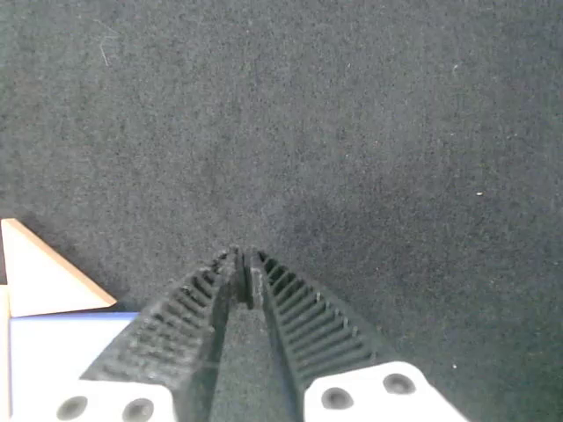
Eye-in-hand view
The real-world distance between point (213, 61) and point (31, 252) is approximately 9cm.
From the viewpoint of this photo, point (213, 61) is 15cm away.
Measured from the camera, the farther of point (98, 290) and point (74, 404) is point (98, 290).
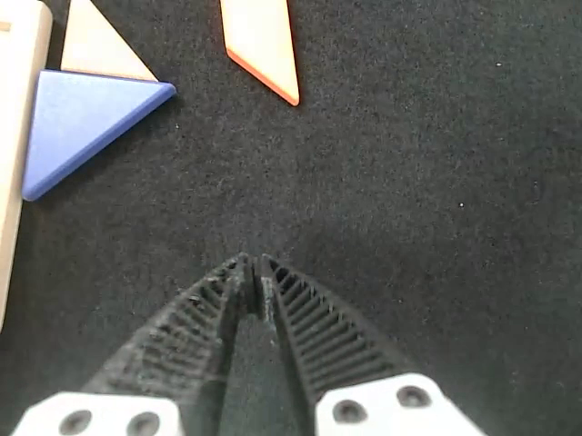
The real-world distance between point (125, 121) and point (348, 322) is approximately 11cm.
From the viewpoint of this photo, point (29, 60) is 15cm away.
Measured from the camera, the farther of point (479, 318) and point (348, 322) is point (479, 318).
